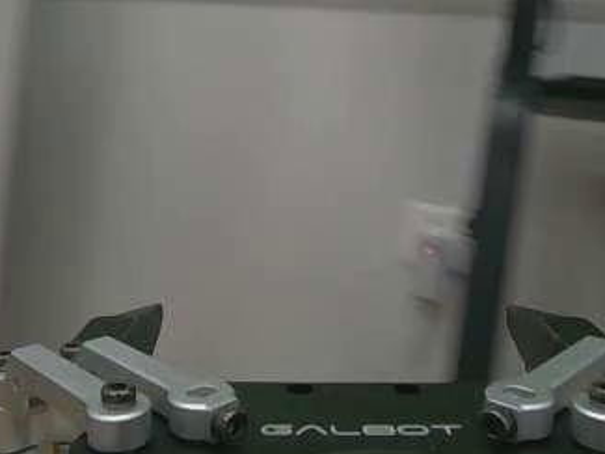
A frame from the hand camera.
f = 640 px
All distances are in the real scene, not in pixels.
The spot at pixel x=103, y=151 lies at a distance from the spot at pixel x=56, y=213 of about 12 centimeters.
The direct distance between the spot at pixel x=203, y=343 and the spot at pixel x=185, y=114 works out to 31 centimeters.
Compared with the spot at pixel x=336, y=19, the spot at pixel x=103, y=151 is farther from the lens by 15 centimeters.
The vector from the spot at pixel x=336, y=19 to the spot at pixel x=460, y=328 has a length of 43 centimeters.
